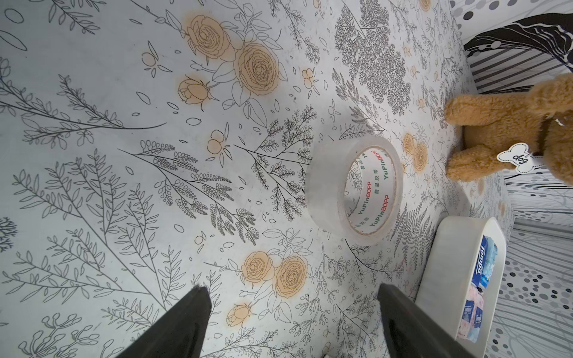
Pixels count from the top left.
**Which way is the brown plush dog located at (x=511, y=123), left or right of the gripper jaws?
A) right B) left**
A)

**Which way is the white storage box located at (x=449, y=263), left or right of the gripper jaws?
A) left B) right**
B)

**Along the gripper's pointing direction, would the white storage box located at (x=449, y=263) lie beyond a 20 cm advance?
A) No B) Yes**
A)

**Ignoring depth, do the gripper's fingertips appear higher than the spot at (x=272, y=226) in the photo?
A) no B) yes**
A)

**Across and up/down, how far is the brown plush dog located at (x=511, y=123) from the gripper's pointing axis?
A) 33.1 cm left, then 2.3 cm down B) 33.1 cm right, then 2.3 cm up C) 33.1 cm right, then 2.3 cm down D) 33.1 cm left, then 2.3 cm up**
B)

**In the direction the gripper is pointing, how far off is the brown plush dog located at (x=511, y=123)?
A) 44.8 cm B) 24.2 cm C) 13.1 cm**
B)

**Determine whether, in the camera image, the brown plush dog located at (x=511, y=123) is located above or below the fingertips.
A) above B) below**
A)

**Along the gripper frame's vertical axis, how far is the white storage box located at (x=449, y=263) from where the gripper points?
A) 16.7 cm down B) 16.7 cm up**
A)

